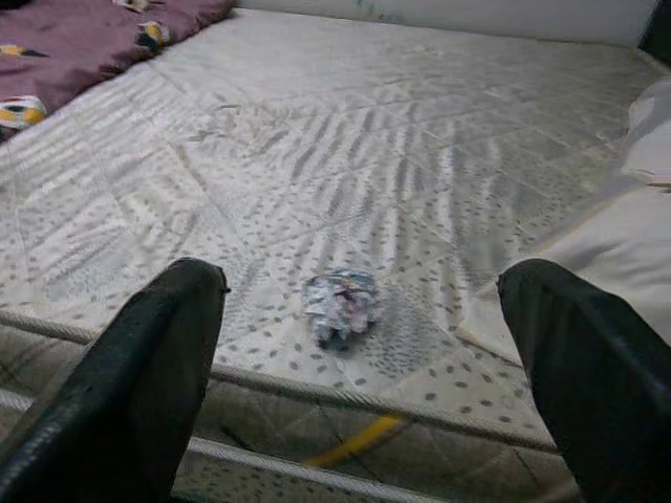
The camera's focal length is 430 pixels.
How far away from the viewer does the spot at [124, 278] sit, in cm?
about 39.7 centimeters

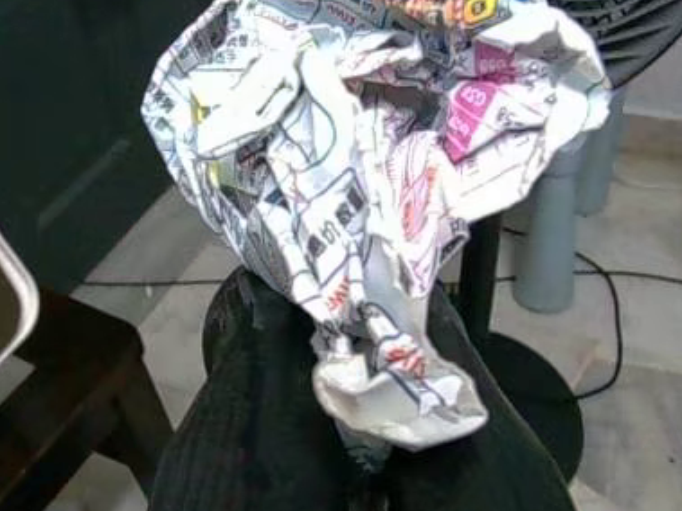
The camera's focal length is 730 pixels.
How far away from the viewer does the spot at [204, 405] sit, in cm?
about 6.6 centimeters

